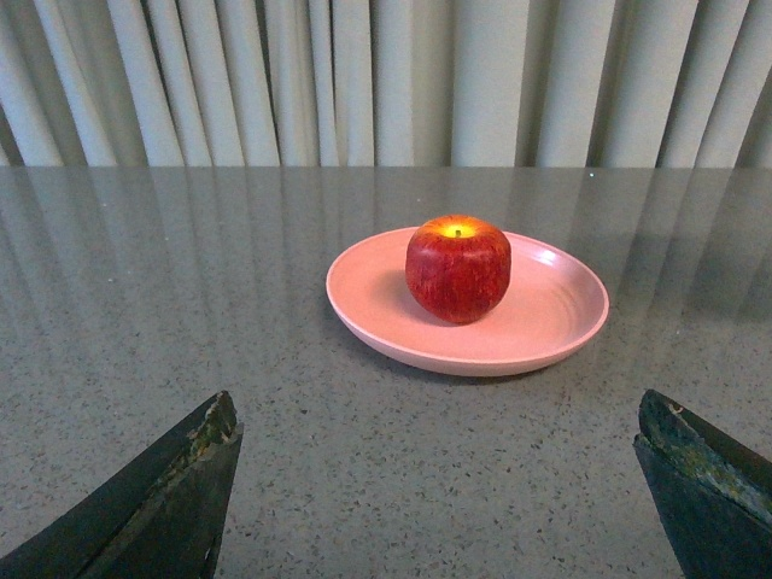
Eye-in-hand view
How far forward of the tool tip is the apple, along the tool axis? Answer in m.
Answer:
Roughly 0.189 metres
How far sideways must you move the gripper to be aligned with the plate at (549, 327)? Answer in m.
Answer:
Right 0.104 metres
Teleop check — nudging the hand 0.31 metres forward, would it still be short of the plate?
Answer:
Nope
Side offset from my fingertips to the apple? Answer in m.
Answer:
Right 0.036 metres
